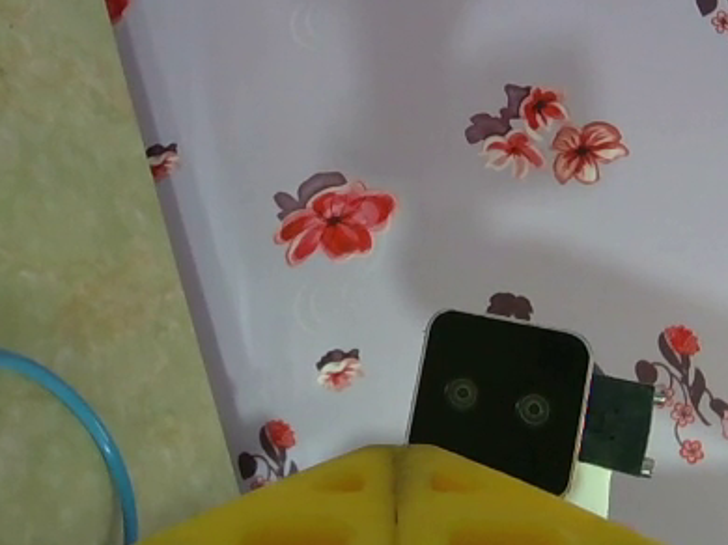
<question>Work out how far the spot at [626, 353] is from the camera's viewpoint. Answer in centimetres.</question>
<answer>65.3 cm</answer>
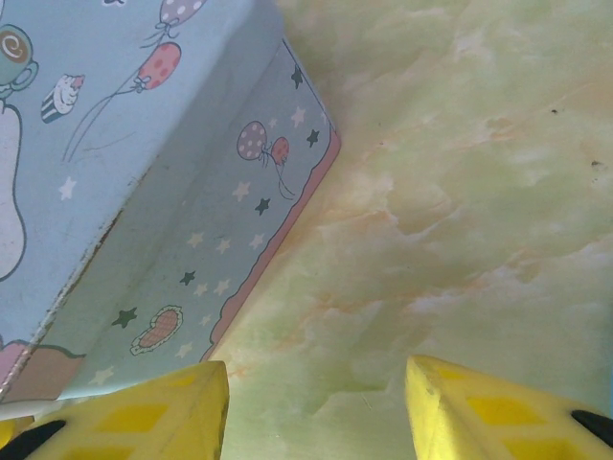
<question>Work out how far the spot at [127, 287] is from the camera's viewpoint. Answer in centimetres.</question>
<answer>9.6 cm</answer>
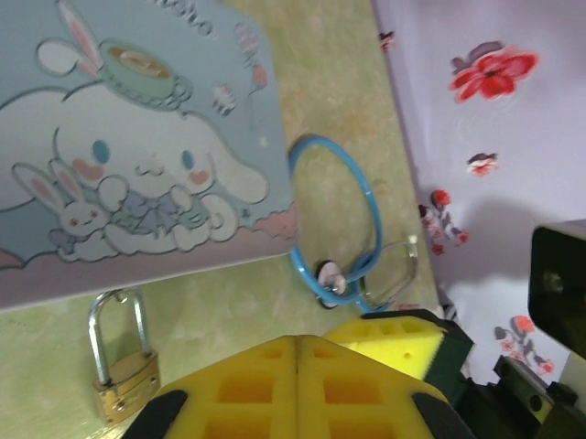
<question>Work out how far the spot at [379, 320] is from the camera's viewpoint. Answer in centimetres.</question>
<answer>17.4 cm</answer>
